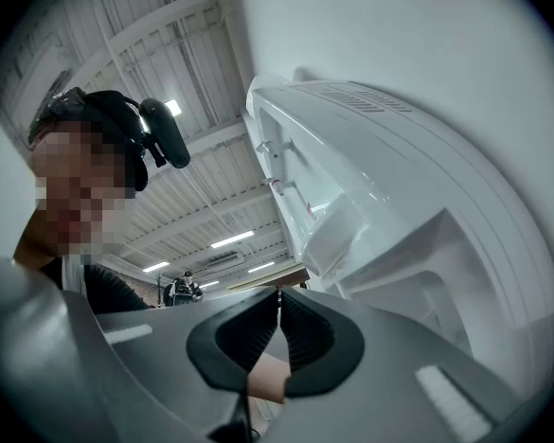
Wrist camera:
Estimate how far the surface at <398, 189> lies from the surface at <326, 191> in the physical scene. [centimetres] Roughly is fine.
About 13 cm apart.
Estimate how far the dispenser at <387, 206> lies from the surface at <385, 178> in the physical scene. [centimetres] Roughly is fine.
About 2 cm apart.
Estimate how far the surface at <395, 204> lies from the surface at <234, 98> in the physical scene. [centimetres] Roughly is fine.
About 243 cm apart.
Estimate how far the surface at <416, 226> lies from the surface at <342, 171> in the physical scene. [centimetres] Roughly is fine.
About 6 cm apart.
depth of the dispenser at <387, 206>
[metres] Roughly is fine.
Its depth is about 0.07 m.
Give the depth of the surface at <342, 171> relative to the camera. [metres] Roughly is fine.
Depth: 0.10 m.
